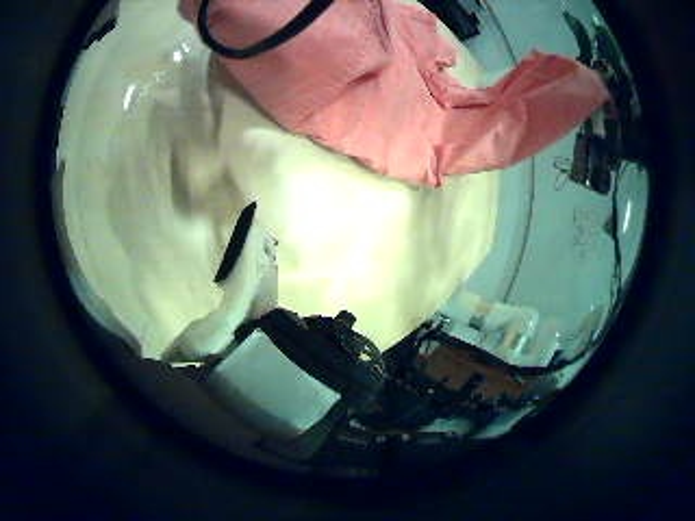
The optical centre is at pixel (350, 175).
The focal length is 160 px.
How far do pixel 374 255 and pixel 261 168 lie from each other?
0.16 metres

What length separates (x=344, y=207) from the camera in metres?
0.17

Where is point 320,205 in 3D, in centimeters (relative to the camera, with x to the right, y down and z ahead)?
(-2.8, 2.7, 15.2)

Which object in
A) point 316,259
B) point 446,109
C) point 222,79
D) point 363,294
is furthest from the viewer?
point 446,109

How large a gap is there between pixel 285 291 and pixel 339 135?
160mm

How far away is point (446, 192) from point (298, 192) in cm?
25.5

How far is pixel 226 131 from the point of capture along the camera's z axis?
108 mm

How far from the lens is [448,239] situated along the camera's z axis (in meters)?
0.29

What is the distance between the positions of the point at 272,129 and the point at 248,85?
43mm

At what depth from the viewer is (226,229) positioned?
10.9 cm

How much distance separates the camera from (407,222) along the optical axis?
21.6 cm

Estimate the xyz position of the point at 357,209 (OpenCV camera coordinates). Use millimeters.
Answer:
(8, 36, 173)

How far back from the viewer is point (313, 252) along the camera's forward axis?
0.15m

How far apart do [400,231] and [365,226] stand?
0.201 feet

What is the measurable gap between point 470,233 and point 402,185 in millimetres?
315

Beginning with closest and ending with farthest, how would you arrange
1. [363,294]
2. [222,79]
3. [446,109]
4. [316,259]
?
[222,79], [316,259], [363,294], [446,109]

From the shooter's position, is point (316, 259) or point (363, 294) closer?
point (316, 259)

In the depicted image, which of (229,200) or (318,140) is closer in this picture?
(229,200)

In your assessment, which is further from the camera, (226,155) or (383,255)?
(383,255)

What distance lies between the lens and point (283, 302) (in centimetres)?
13.1

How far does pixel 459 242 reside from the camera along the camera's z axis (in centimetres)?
31.9

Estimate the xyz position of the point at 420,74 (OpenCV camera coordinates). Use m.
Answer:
(0.107, -0.154, 0.213)

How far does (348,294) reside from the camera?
6.70 inches
